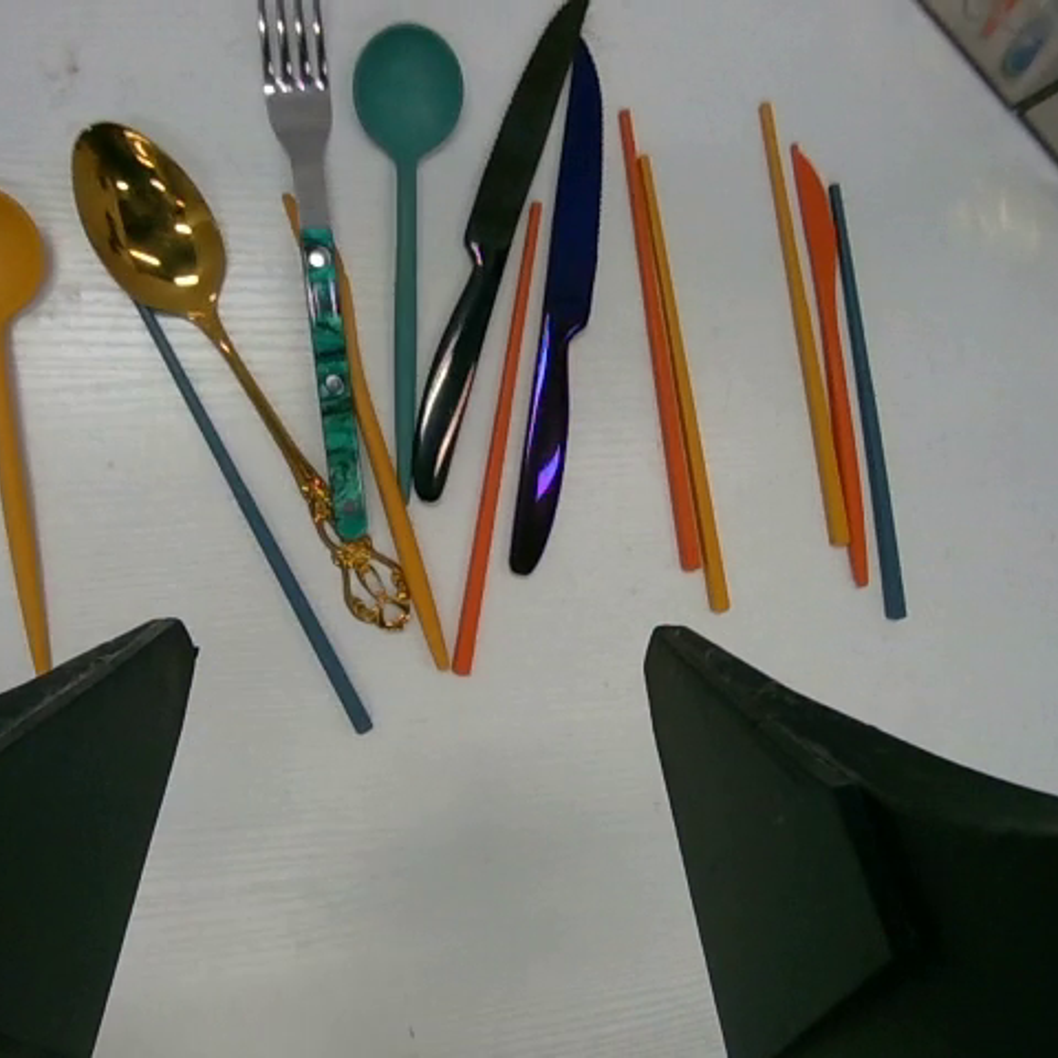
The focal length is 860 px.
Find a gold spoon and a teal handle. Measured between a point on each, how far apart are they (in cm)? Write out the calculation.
Gold spoon: pixel (153, 230), depth ≈ 29.3 cm
Teal handle: pixel (318, 247), depth ≈ 31.4 cm
Difference in the image plane ≈ 5.4 cm
Depth difference = 31.4 − 29.3 = 2.1 cm
Distance = √(difference in the image plane² + depth difference²) = √(5.4² + 2.1²) = 5.8 cm
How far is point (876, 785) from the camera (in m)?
0.078
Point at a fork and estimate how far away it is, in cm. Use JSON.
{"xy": [294, 38], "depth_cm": 32.2}
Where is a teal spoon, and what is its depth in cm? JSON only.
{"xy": [406, 71], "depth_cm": 31.6}
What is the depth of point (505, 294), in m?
0.338
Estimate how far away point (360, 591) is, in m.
0.329
